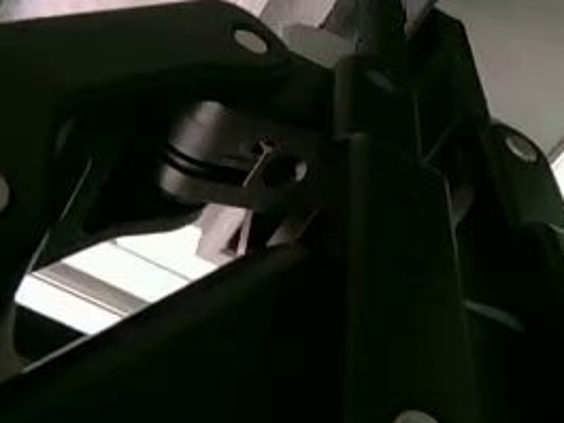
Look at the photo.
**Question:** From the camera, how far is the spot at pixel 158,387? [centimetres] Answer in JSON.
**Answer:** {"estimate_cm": 7.2}

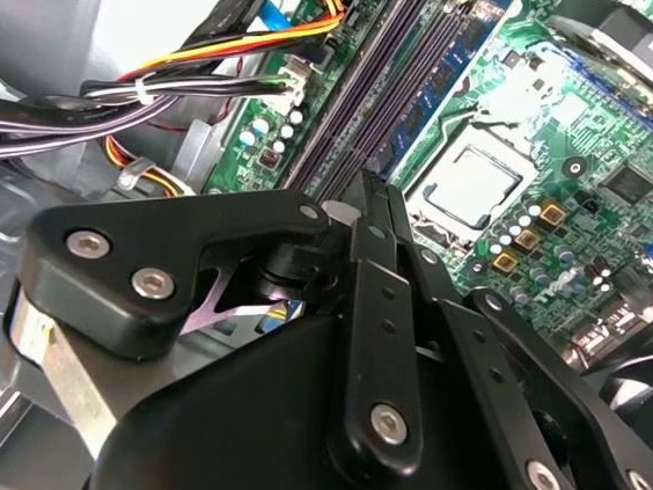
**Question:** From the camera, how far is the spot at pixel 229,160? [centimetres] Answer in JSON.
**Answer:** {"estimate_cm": 24.6}

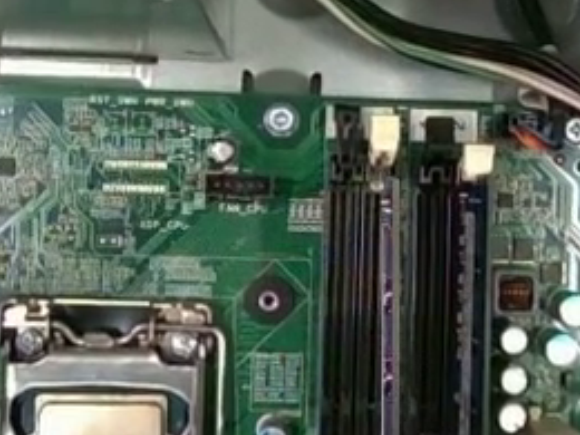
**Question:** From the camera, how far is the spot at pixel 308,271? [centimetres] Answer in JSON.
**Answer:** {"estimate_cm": 21.6}

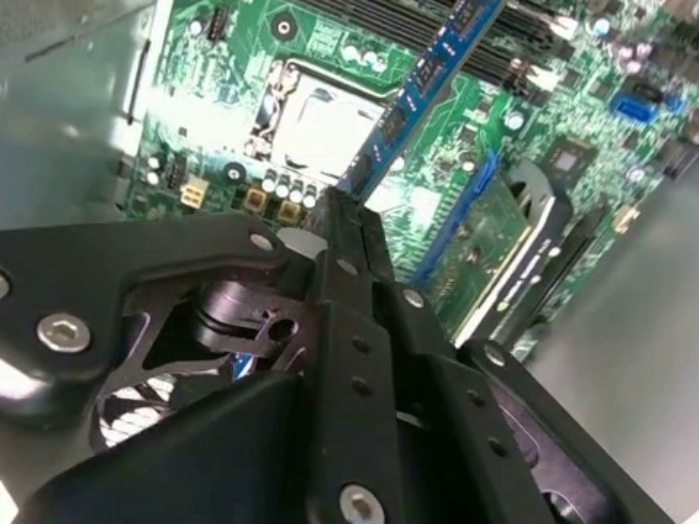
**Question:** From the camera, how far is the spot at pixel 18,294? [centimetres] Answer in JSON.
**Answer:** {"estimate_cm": 7.2}

